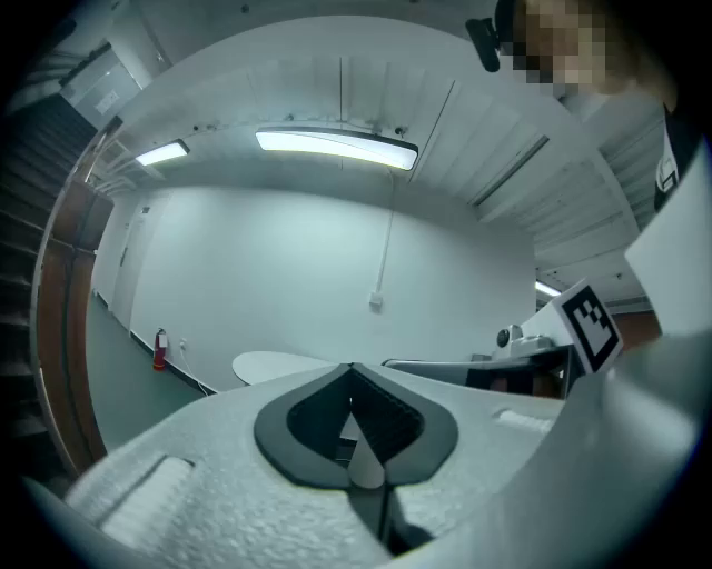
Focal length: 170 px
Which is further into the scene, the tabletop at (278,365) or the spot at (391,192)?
In terms of distance to the camera, between the tabletop at (278,365) and the spot at (391,192) the larger belongs to the spot at (391,192).
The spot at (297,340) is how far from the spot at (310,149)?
From the spot at (310,149) to the spot at (297,340) it is 1.50 metres.
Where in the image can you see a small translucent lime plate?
I don't see the small translucent lime plate anywhere in the frame.
